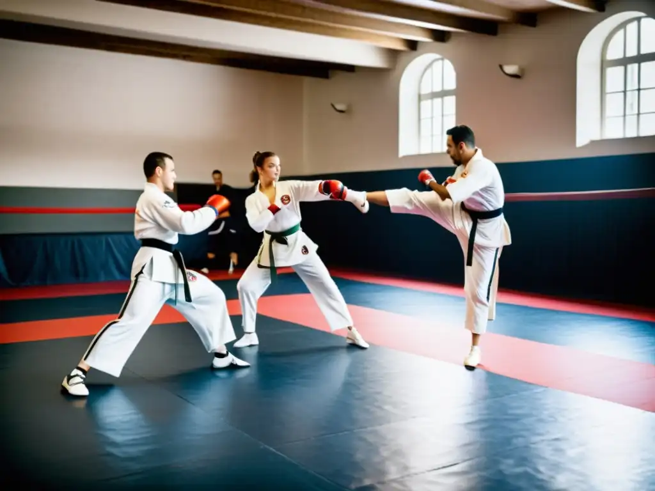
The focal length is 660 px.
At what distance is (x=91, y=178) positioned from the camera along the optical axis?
983 cm

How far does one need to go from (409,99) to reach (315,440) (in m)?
7.64

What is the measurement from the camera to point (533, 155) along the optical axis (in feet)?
25.2

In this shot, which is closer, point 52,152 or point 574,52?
point 574,52

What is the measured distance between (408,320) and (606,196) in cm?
236

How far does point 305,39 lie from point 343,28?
2.40 feet

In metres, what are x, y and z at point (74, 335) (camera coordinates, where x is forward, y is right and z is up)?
(4.76, -1.81, -0.65)

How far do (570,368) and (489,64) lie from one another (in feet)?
17.6

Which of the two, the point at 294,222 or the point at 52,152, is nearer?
the point at 294,222

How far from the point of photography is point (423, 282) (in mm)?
8297

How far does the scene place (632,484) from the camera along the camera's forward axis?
2.15 m

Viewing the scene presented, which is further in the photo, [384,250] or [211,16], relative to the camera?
[384,250]

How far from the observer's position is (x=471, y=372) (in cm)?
365

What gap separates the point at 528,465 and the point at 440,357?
175 centimetres

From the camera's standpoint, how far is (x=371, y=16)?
789 centimetres

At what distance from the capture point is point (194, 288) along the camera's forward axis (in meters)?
3.47

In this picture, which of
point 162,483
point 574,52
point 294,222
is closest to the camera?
point 162,483

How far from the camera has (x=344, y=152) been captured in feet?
35.2

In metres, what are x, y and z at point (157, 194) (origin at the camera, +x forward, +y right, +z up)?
(3.33, -0.85, 0.25)

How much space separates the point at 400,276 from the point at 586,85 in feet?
10.9

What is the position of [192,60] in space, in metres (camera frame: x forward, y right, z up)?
(10.23, -2.07, 2.85)

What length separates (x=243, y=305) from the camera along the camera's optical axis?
169 inches

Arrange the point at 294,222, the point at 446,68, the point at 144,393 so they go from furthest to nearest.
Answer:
the point at 446,68 > the point at 294,222 > the point at 144,393
